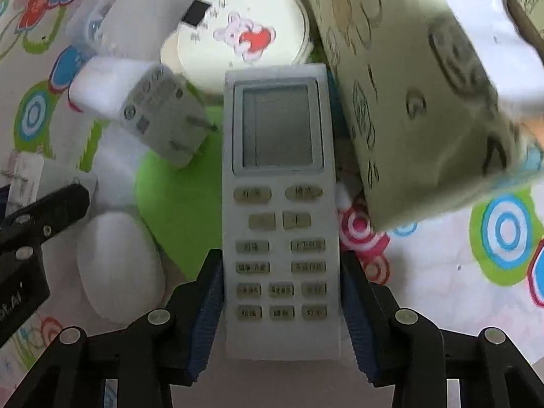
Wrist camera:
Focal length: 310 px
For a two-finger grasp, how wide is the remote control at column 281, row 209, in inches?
1.7in
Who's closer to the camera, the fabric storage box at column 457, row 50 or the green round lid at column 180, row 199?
the fabric storage box
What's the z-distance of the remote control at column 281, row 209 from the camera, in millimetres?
112mm
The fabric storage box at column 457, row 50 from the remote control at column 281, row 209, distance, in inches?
3.2in
